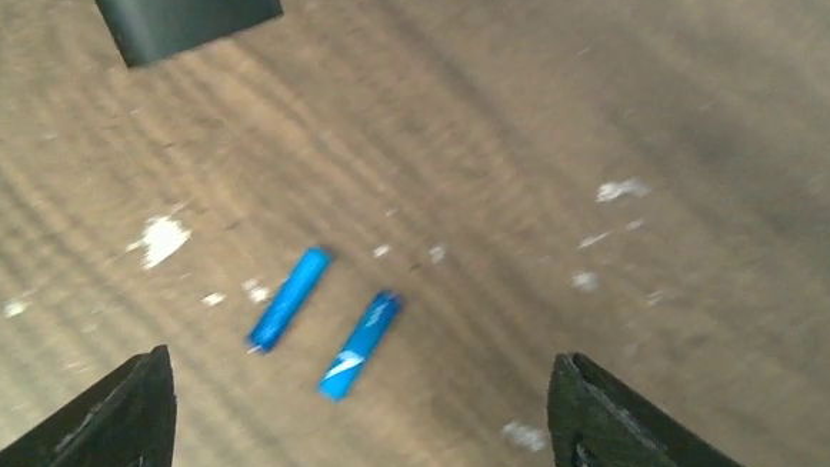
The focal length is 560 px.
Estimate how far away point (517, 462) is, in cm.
20.9
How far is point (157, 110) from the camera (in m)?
0.240
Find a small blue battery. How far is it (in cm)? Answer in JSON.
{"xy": [350, 362], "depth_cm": 20.6}
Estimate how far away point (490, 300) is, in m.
0.228
